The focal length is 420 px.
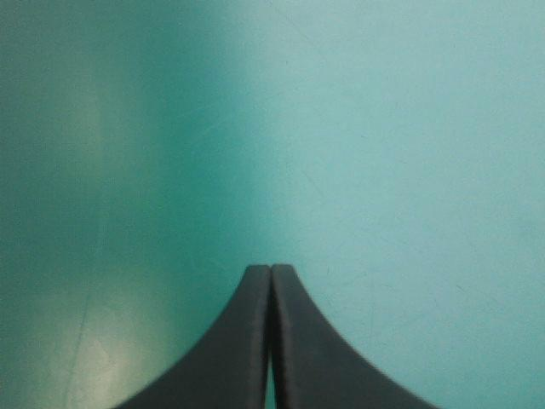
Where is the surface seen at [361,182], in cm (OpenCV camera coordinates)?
(8.8, -0.1, 40.1)

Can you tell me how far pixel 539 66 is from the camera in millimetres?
429

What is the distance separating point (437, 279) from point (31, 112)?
0.429 meters

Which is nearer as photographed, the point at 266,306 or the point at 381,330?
the point at 266,306

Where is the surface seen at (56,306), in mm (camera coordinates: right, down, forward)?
(-190, 110, 380)

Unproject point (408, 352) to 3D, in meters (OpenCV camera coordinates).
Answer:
(0.116, 0.141, 0.354)

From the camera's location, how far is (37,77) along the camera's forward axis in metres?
0.454

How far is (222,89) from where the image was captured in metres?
0.439

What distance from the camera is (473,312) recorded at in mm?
361

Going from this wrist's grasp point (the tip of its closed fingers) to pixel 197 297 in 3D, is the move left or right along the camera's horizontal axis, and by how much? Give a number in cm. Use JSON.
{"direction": "left", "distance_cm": 6.6}

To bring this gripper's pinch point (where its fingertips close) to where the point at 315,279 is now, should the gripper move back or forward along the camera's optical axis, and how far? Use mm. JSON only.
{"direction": "forward", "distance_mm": 256}

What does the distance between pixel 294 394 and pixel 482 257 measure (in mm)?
365

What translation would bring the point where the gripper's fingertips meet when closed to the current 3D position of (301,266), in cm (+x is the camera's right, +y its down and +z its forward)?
(2.7, 4.3, 26.0)

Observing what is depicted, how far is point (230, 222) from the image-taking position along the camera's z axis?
39.6cm

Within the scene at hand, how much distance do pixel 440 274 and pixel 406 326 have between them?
5.5 centimetres

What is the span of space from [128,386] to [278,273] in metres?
0.313

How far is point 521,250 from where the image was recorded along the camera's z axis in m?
0.374

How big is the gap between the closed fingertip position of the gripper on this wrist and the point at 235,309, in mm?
31

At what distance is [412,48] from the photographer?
0.443 m

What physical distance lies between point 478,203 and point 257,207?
0.665 feet

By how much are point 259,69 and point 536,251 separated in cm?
31.2

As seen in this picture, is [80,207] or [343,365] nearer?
[343,365]

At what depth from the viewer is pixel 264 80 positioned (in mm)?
440

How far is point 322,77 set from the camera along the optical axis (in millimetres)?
438

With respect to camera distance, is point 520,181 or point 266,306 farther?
point 520,181
